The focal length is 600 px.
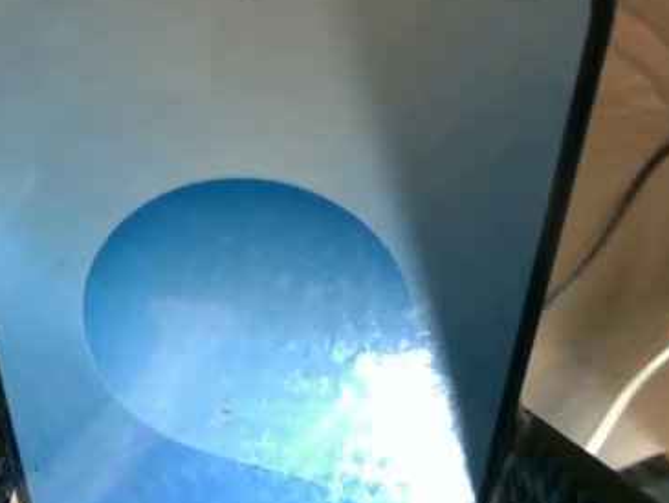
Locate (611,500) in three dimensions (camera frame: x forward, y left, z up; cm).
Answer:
(7.1, -3.0, -2.7)

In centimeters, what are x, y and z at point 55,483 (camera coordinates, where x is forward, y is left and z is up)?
(8.8, 4.3, -3.6)

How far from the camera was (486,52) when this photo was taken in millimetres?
64

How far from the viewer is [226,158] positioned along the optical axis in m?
0.067

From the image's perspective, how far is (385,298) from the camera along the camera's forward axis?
0.251 feet

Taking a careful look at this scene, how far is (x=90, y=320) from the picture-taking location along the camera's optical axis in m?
0.075

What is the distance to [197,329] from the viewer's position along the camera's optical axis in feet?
0.252

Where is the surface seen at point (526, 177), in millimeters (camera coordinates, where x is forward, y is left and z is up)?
(71, -22, 9)

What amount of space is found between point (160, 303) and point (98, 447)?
0.091 feet

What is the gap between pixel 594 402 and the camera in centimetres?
57.1

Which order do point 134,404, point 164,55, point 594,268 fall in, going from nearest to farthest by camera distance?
point 164,55 → point 134,404 → point 594,268

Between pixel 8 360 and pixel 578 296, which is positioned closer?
pixel 8 360

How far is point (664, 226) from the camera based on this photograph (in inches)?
16.05

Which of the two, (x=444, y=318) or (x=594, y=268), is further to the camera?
(x=594, y=268)

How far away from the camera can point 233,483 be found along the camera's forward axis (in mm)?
90

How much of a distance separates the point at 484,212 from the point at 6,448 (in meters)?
0.076

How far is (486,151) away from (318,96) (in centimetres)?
2.0

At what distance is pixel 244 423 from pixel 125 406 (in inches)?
0.67

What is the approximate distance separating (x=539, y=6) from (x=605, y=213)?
0.315 metres

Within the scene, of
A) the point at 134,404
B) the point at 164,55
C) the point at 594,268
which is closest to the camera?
the point at 164,55

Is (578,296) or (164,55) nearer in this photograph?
(164,55)

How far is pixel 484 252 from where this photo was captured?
0.245 feet
